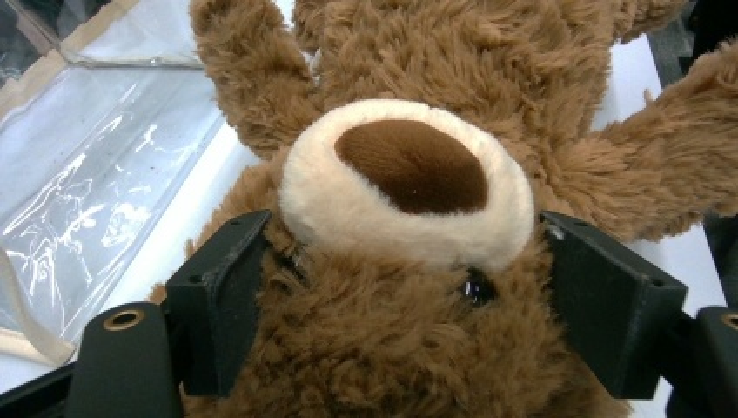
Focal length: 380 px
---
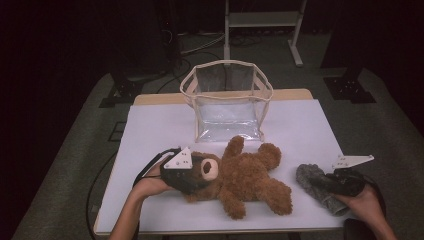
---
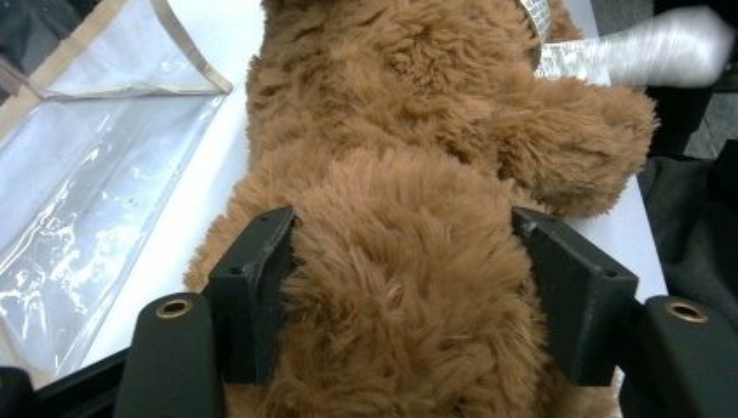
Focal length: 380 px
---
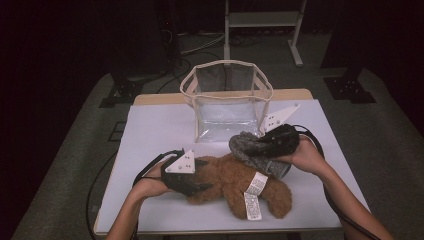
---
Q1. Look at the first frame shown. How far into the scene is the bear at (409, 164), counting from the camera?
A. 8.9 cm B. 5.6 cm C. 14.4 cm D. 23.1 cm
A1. A

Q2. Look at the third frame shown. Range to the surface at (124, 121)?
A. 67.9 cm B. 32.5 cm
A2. B

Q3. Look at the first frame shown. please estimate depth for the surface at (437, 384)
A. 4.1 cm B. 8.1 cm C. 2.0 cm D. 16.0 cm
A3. B

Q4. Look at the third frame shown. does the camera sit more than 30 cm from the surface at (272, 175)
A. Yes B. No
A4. B

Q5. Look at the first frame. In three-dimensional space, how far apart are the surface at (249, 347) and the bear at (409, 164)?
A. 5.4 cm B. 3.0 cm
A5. A

